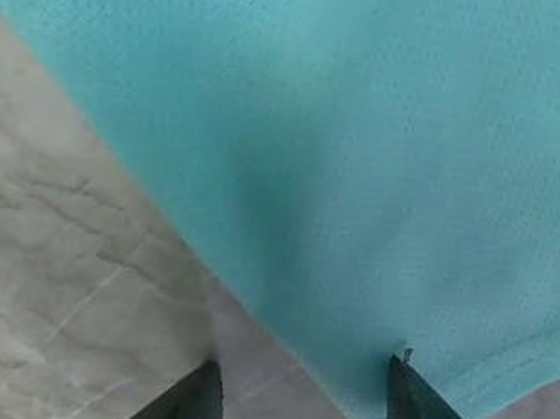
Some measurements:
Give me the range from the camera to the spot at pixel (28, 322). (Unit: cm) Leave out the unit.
13.4
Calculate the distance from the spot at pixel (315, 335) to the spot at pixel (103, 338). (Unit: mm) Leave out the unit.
41
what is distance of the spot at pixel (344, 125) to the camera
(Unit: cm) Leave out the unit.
11.1
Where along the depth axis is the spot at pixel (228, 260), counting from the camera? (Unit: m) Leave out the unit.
0.124
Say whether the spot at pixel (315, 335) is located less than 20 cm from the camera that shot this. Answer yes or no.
Yes.
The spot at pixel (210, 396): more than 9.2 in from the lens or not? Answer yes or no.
No.
